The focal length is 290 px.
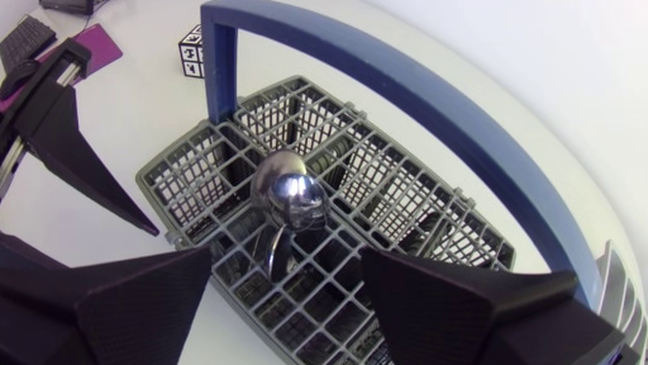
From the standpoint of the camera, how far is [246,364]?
20.3 cm

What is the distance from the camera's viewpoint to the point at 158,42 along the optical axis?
1.367 feet

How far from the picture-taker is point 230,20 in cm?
10.4

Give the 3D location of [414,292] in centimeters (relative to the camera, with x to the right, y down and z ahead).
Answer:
(2.6, 3.0, 7.3)

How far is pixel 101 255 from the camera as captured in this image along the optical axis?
0.221 meters

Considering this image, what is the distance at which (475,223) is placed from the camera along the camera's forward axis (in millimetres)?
177

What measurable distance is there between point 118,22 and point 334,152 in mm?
640

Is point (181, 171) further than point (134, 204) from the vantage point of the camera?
Yes

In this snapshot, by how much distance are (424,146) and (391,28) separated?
336 millimetres

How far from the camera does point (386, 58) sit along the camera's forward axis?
0.079m

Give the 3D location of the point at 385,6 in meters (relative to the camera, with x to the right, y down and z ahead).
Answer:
(0.162, -0.426, 0.602)

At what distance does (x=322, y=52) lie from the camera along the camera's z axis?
0.085m

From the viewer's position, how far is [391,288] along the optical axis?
8.7cm

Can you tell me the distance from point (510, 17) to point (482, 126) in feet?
1.914

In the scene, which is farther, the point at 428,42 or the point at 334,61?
the point at 428,42

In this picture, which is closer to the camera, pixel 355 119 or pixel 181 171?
pixel 181 171

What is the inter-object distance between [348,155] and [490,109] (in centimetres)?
40.7

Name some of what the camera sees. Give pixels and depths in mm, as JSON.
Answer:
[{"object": "upright blue handle", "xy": [403, 72], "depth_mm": 76}, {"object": "basket", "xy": [185, 171], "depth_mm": 160}, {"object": "spoons", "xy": [290, 192], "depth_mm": 121}]
